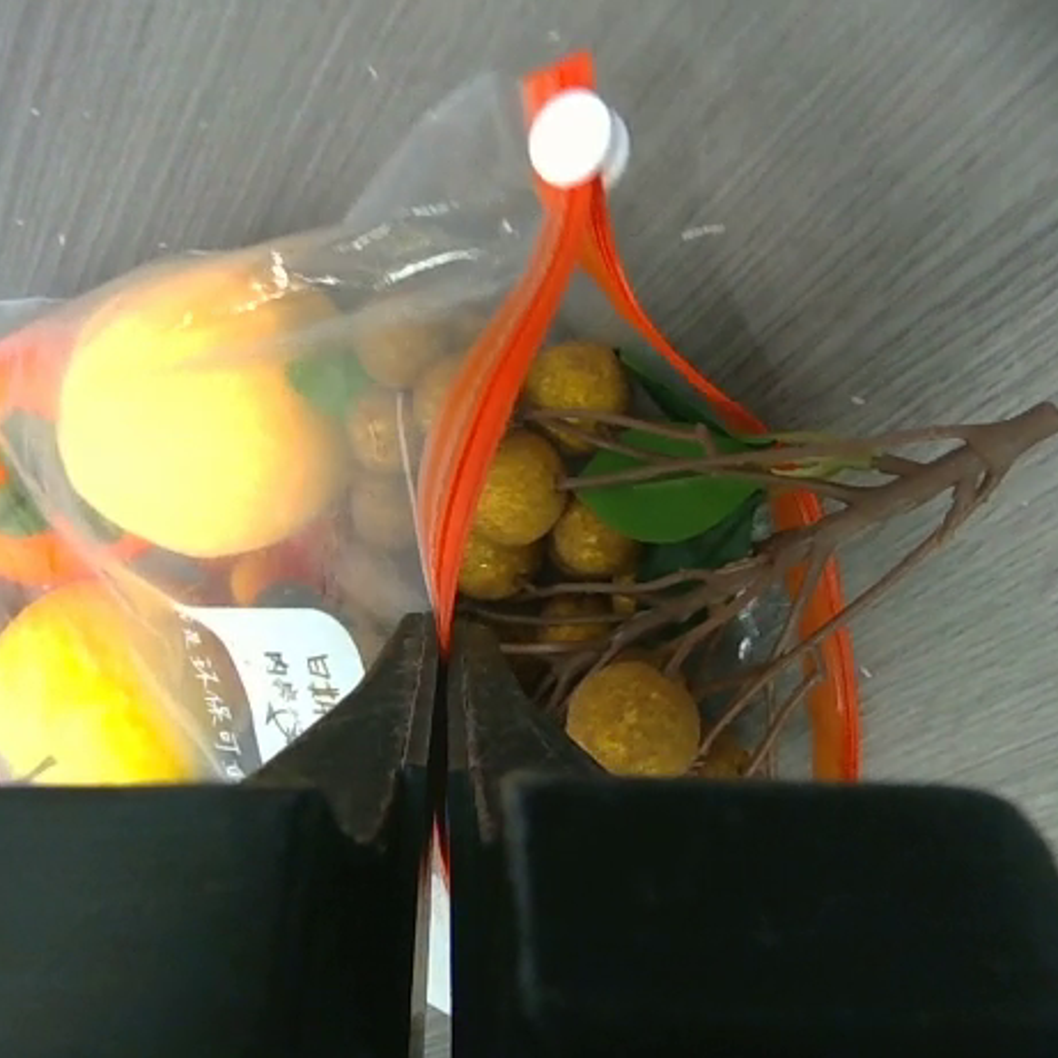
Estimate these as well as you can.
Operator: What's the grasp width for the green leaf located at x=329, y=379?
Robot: 16mm
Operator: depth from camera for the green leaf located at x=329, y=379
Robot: 207mm
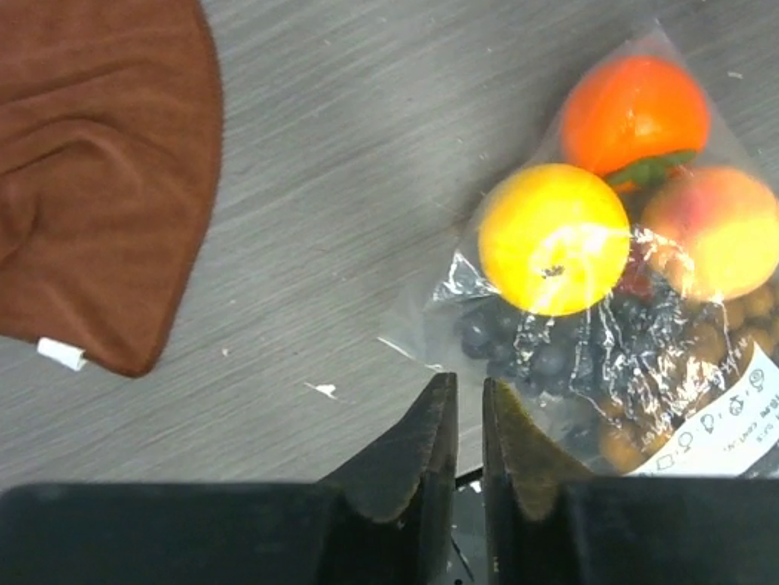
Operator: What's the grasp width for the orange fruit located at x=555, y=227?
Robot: 77mm
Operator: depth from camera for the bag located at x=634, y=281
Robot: 313mm
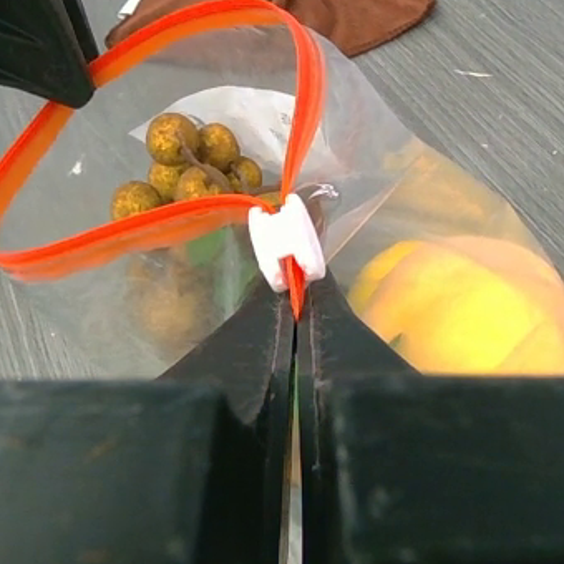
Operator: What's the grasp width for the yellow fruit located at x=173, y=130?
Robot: 21mm
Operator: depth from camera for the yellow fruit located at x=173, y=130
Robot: 254mm
